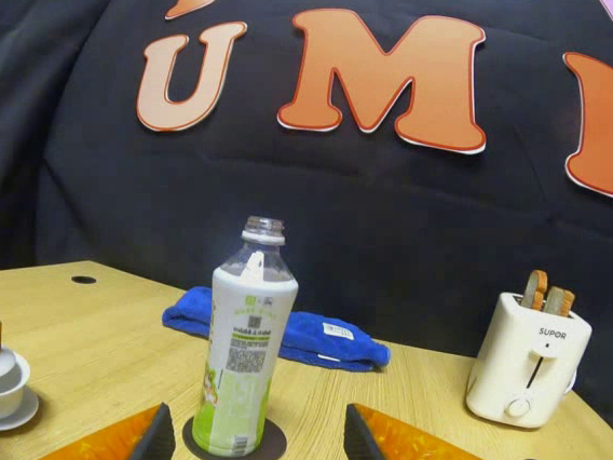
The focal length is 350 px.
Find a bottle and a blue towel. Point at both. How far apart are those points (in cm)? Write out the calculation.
Bottle: at (251, 279), depth ~ 22.1 cm
Blue towel: at (324, 341), depth ~ 49.3 cm
Offset in the image plane ~ 15.7 cm
Depth offset = 49.3 - 22.1 = 27.2 cm
Distance = sqrt(offset in the image plane**2 + depth offset**2) = sqrt(15.7**2 + 27.2**2) = 31.4 cm
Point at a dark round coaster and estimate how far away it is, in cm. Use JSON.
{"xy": [267, 455], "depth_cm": 27.1}
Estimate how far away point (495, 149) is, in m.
0.426
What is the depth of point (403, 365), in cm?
50.2
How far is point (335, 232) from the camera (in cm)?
57.1
